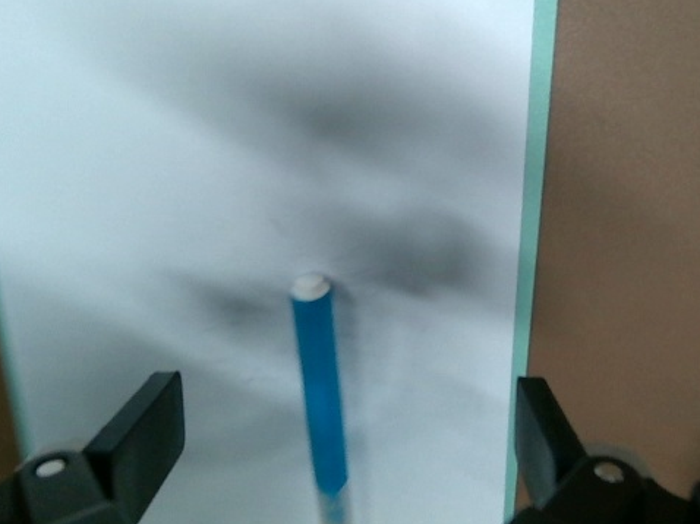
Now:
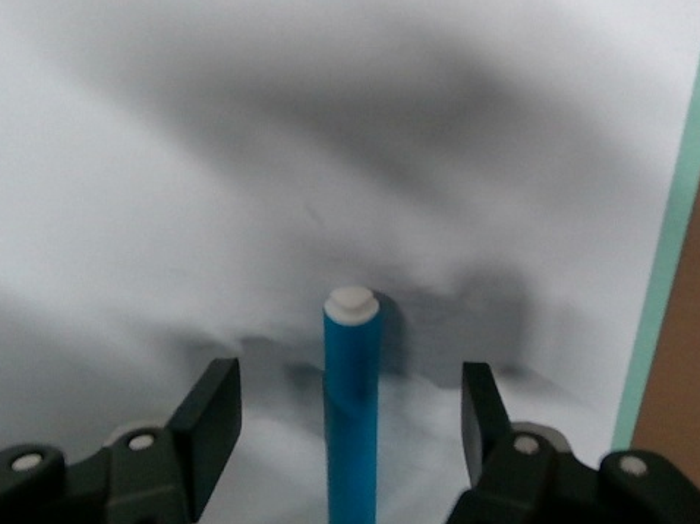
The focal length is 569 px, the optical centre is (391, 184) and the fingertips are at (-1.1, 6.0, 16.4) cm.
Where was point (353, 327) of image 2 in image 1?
[312, 301]
